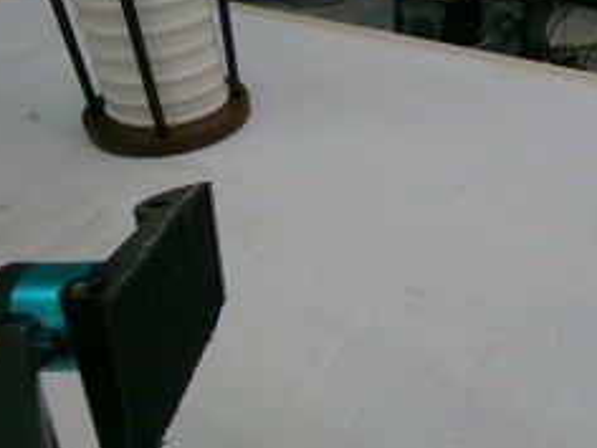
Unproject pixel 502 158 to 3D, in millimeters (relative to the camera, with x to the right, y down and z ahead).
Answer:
(122, -40, 317)

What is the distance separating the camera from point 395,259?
0.26 metres

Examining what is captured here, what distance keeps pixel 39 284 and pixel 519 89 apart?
1.249 feet

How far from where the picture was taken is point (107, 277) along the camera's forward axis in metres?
0.08

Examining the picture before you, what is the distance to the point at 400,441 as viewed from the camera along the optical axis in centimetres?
18.2

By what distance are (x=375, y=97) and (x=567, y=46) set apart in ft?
6.00

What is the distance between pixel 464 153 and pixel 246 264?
0.15 metres

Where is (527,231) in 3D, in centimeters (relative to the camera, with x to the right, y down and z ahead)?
(11.4, 0.4, 26.2)

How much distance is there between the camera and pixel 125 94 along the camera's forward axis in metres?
0.35

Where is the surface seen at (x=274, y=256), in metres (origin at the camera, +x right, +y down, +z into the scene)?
(-0.011, 0.016, 0.265)

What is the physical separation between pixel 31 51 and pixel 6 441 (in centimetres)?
52.7

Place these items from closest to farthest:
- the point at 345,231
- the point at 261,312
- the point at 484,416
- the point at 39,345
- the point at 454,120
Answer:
the point at 39,345
the point at 484,416
the point at 261,312
the point at 345,231
the point at 454,120

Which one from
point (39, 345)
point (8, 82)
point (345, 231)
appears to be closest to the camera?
point (39, 345)

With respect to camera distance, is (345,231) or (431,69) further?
(431,69)

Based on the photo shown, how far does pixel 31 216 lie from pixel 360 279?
0.18 metres

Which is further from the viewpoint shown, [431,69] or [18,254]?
[431,69]

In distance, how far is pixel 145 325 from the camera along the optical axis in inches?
3.18

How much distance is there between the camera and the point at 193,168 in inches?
13.21

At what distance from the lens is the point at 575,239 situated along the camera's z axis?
0.833 feet

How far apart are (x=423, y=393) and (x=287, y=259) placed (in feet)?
0.31

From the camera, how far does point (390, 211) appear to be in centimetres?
28.6

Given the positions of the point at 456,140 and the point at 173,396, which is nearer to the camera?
the point at 173,396

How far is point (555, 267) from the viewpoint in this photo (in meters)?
0.24
